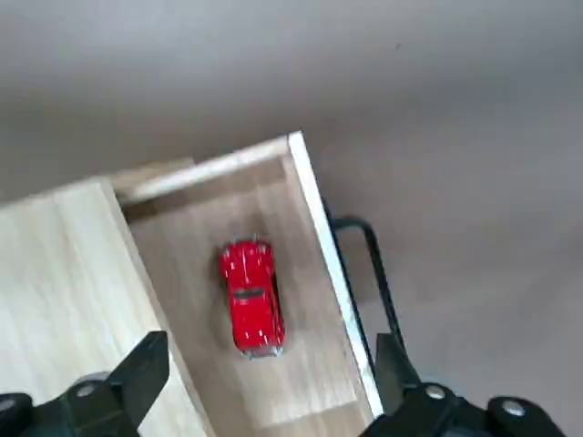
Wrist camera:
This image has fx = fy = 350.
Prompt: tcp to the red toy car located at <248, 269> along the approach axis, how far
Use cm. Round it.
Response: Around 13 cm.

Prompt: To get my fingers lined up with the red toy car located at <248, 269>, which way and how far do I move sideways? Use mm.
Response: Left: 31 mm.

